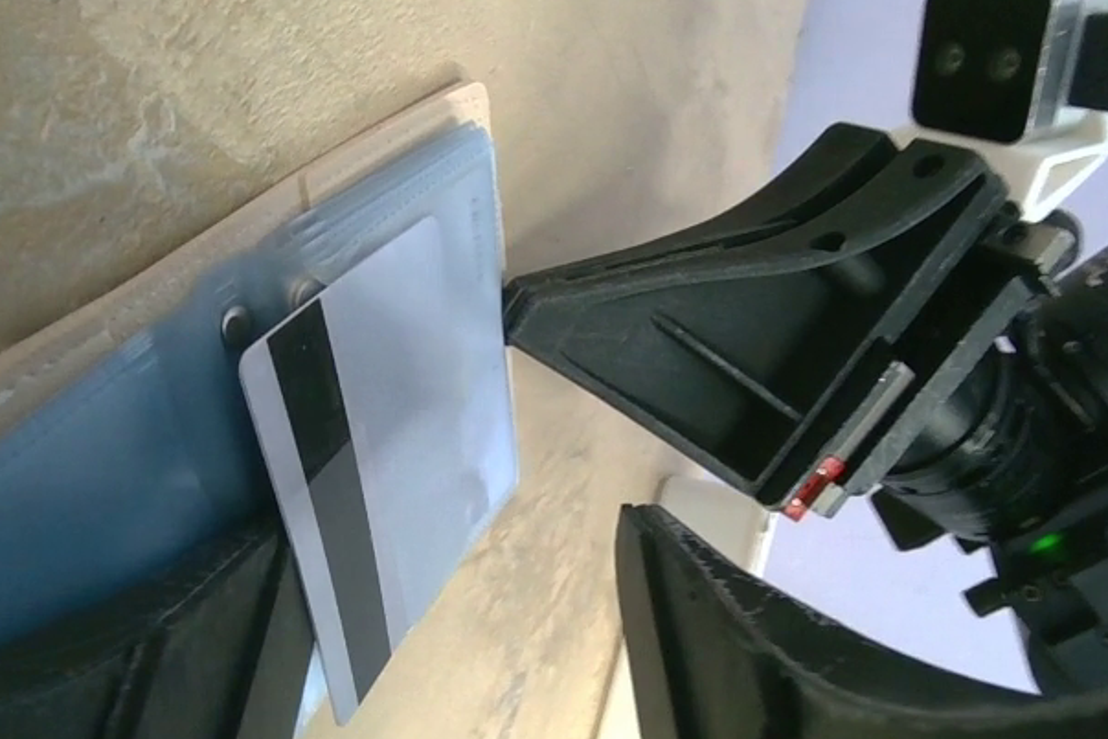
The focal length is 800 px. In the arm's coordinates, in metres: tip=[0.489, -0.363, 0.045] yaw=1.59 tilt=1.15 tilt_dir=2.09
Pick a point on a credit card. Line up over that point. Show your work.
Credit card: pixel (403, 427)
Where the gripper would land: (389, 492)
Gap right in the picture: about 0.005 m
Gap up in the picture: about 0.012 m
Picture right, in the arm's axes = (cos(yaw), sin(yaw)) = (cos(1.59), sin(1.59)) = (-0.019, 1.000)
Picture up, in the arm's axes = (-sin(yaw), cos(yaw)) = (-1.000, -0.019)
Move = gap right * picture right + gap up * picture up = 0.005 * (-0.019, 1.000) + 0.012 * (-1.000, -0.019) = (-0.012, 0.005) m
Goal = tip + move = (0.489, -0.363) + (-0.012, 0.005) = (0.477, -0.358) m
Distance to move = sqrt((-0.012)^2 + 0.005^2) = 0.013 m
Already lined up (within 0.02 m)? 0.013 < 0.02, so yes
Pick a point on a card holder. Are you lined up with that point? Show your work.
Card holder: pixel (68, 482)
Where the gripper would land: (389, 492)
Gap right in the picture: about -0.057 m
Gap up in the picture: about 0.026 m
Picture right, in the arm's axes = (cos(yaw), sin(yaw)) = (cos(1.59), sin(1.59)) = (-0.019, 1.000)
Picture up, in the arm's axes = (-sin(yaw), cos(yaw)) = (-1.000, -0.019)
Move = gap right * picture right + gap up * picture up = -0.057 * (-0.019, 1.000) + 0.026 * (-1.000, -0.019) = (-0.025, -0.057) m
Goal = tip + move = (0.489, -0.363) + (-0.025, -0.057) = (0.464, -0.420) m
Distance to move = sqrt((-0.025)^2 + (-0.057)^2) = 0.062 m
Lined up (within 0.02 m)? 0.062 >= 0.02, so no
